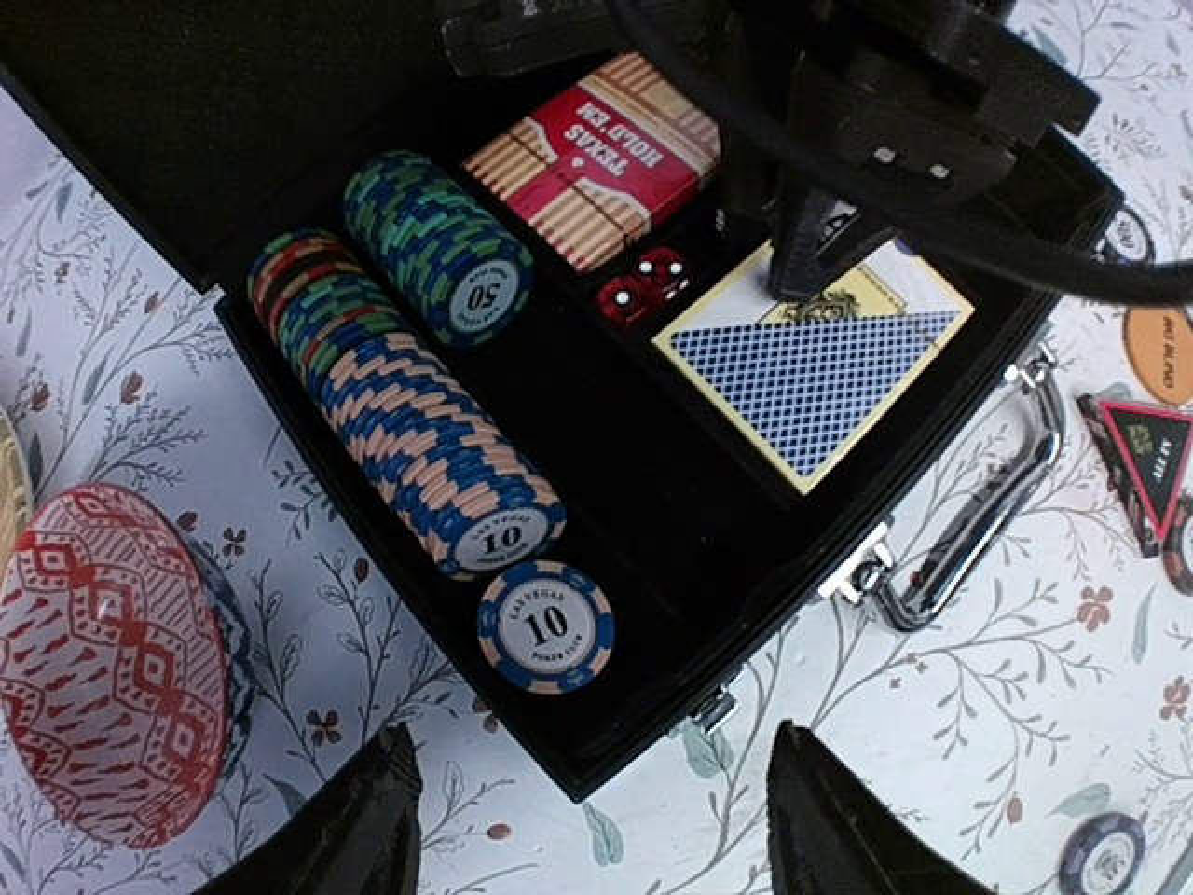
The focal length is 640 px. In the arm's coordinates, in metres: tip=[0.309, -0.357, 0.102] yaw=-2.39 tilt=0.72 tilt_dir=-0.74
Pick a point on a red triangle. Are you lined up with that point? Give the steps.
Red triangle: at (1115, 411)
Going straight down, the gripper lands at: (611, 706)
Gap right in the image ≈ 0.191 m
Gap up in the image ≈ 0.084 m
Image right, in the arm's axes = (cos(yaw), sin(yaw)) = (cos(-2.39), sin(-2.39)) = (-0.731, -0.683)
Image up, in the arm's axes = (-sin(yaw), cos(yaw)) = (0.683, -0.731)
Move = gap right × image right + gap up × image up = 0.191 × (-0.731, -0.683) + 0.084 × (0.683, -0.731) = (-0.082, -0.192) m
New position = tip + move = (0.309, -0.357) + (-0.082, -0.192) = (0.227, -0.549) m
Length of the move = √((-0.082)² + (-0.192)²) = 0.209 m
Lined up (within 0.02 m)? 0.209 ≥ 0.02, so no
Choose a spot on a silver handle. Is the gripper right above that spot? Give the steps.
Silver handle: at (914, 610)
Going straight down, the gripper lands at: (611, 706)
Gap right in the image ≈ 0.094 m
Gap up in the image ≈ 0.022 m
Image right, in the arm's axes = (cos(yaw), sin(yaw)) = (cos(-2.39), sin(-2.39)) = (-0.731, -0.683)
Image up, in the arm's axes = (-sin(yaw), cos(yaw)) = (0.683, -0.731)
Move = gap right × image right + gap up × image up = 0.094 × (-0.731, -0.683) + 0.022 × (0.683, -0.731) = (-0.054, -0.080) m
New position = tip + move = (0.309, -0.357) + (-0.054, -0.080) = (0.255, -0.437) m
Length of the move = √((-0.054)² + (-0.080)²) = 0.097 m
Lined up (within 0.02 m)? 0.097 ≥ 0.02, so no
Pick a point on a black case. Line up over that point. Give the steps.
Black case: at (220, 120)
Going straight down, the gripper lands at: (611, 706)
Gap right in the image ≈ -0.127 m
Gap up in the image ≈ 0.175 m
Image right, in the arm's axes = (cos(yaw), sin(yaw)) = (cos(-2.39), sin(-2.39)) = (-0.731, -0.683)
Image up, in the arm's axes = (-sin(yaw), cos(yaw)) = (0.683, -0.731)
Move = gap right × image right + gap up × image up = -0.127 × (-0.731, -0.683) + 0.175 × (0.683, -0.731) = (0.212, -0.041) m
New position = tip + move = (0.309, -0.357) + (0.212, -0.041) = (0.521, -0.398) m
Length of the move = √(0.212² + (-0.041)²) = 0.216 m
Lined up before moving (within 0.02 m)? 0.216 ≥ 0.02, so no
